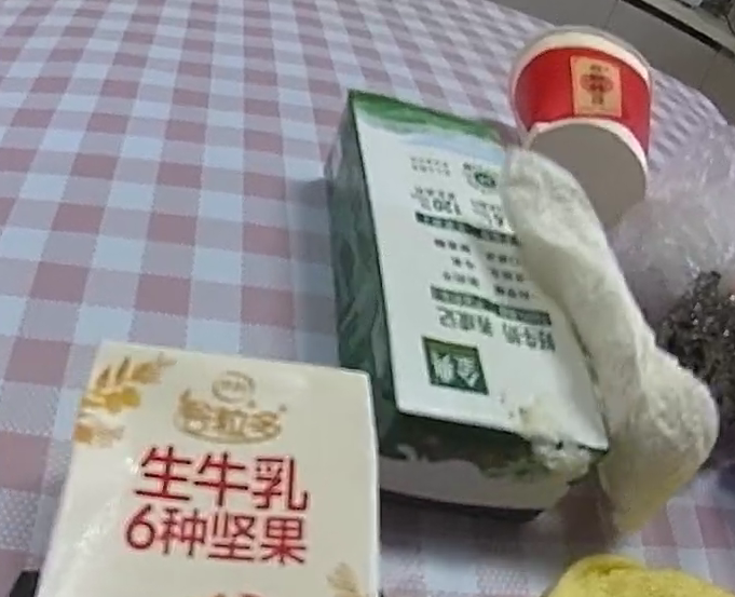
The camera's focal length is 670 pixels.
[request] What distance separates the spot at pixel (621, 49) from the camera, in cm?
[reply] 27.2 cm
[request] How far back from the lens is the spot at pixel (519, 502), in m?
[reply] 0.142 m
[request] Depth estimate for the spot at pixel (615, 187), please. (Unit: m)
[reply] 0.245 m
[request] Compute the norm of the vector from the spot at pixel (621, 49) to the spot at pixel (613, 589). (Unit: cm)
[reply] 23.0 cm
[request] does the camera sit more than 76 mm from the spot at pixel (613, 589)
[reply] yes
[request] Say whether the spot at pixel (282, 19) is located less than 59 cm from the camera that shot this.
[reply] yes
